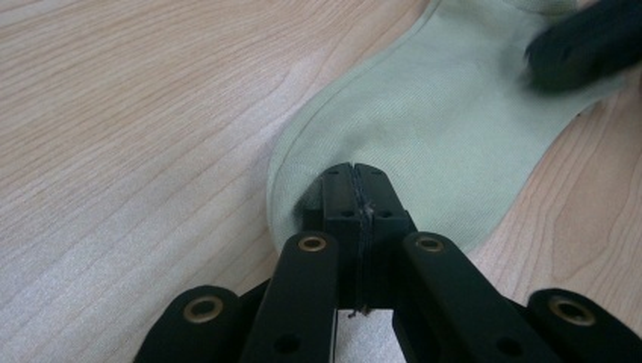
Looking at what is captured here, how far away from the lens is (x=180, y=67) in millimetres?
125

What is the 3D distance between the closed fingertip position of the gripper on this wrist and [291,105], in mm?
45

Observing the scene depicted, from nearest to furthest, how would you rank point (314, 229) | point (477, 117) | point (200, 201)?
point (314, 229) → point (200, 201) → point (477, 117)

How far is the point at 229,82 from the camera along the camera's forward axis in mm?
127

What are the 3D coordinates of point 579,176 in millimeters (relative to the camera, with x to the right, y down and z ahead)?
(114, -3, 143)

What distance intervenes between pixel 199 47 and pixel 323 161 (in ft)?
0.243

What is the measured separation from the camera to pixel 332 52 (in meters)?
0.143

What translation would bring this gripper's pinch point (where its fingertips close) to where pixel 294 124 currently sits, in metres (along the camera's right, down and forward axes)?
(-0.019, -0.028, 0.002)

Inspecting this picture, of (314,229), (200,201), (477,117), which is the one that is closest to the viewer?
(314,229)

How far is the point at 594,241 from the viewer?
0.131 m

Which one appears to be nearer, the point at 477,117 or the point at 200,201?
the point at 200,201

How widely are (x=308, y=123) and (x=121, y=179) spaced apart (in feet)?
0.205

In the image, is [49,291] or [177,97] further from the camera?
[177,97]

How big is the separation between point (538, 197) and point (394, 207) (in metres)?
0.090

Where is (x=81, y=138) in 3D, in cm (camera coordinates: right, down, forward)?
(-7.9, -1.4, 10.7)

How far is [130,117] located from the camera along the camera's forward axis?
4.47 inches

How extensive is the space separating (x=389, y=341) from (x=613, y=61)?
0.131 meters

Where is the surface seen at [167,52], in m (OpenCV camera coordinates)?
(-0.060, -0.050, 0.127)

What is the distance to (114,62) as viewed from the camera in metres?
0.120

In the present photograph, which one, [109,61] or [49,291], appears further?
[109,61]

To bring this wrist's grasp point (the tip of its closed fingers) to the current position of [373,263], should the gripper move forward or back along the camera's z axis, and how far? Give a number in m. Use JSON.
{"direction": "back", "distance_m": 0.037}

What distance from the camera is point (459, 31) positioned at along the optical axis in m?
0.153

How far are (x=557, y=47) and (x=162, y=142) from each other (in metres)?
0.154

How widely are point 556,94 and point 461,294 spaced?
0.429 ft

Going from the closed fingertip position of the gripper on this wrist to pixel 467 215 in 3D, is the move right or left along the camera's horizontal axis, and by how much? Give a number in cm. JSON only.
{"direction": "right", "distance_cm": 3.9}

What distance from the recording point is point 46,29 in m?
0.120

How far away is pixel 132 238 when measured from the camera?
3.88 inches
